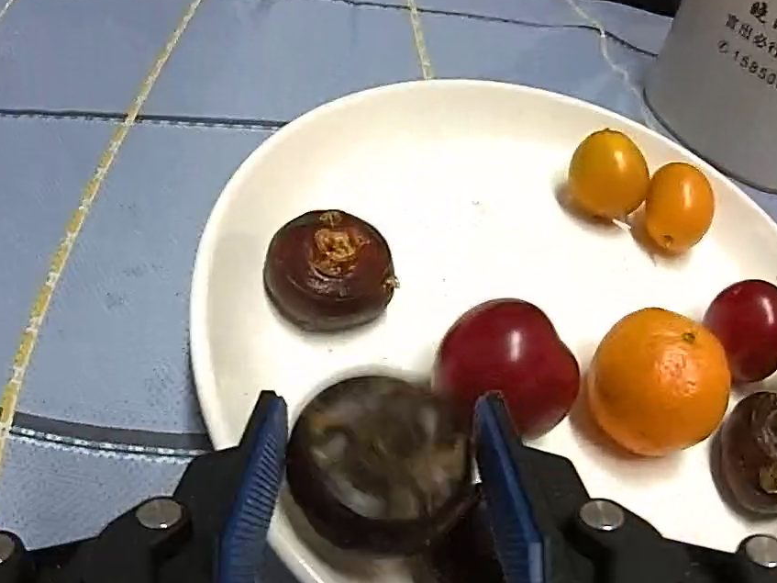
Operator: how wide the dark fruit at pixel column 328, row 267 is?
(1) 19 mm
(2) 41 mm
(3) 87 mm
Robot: 2
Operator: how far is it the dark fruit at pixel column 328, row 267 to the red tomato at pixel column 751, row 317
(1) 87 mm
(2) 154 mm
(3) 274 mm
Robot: 2
